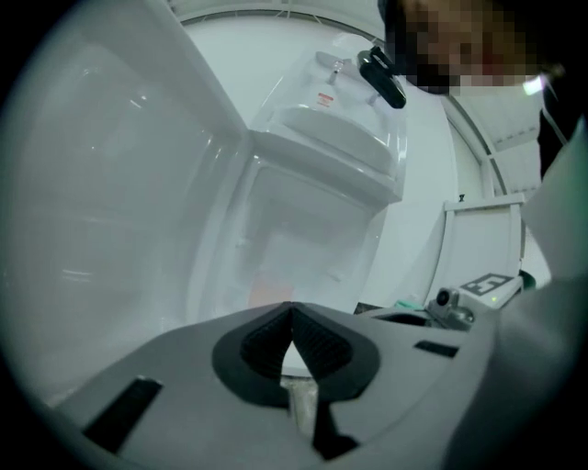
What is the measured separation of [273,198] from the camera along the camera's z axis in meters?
0.245

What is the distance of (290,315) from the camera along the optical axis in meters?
0.096

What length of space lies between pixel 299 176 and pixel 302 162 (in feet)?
0.082

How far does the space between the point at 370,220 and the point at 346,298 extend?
16.9cm

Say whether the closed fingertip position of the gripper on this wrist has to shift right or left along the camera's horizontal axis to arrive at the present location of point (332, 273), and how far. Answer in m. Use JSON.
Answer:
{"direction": "right", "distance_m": 0.073}

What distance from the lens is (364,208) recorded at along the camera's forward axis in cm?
25.3

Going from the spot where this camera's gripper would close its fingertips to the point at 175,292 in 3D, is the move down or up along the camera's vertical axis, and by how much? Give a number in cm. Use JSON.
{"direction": "down", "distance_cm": 3.2}

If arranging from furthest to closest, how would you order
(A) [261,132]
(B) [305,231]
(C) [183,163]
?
1. (B) [305,231]
2. (A) [261,132]
3. (C) [183,163]

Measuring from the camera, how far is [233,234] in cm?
22.7

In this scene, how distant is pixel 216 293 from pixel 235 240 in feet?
0.341

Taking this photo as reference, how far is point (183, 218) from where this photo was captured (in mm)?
158

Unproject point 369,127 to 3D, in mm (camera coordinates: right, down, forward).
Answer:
(170, -239, 237)

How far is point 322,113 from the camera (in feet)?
0.526

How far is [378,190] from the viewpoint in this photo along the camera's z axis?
0.224 metres

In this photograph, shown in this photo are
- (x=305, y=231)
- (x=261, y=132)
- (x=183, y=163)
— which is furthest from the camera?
(x=305, y=231)

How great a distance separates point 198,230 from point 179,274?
0.072 m

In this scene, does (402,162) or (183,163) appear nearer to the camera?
(183,163)

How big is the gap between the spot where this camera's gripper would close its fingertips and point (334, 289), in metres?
0.194

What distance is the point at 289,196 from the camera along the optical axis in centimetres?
24.6

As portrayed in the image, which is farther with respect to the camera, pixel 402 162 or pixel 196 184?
pixel 402 162

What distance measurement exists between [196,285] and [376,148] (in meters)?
0.353

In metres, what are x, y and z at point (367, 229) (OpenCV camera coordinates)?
(0.150, -0.012, 0.259)

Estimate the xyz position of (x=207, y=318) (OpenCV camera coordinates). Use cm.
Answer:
(-16.1, 15.7, 21.3)

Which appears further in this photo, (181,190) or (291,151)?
(291,151)

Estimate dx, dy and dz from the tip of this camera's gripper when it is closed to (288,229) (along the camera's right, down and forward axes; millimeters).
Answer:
(-17, -64, 146)

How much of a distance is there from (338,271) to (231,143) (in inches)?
11.69

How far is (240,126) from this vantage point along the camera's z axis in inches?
6.33
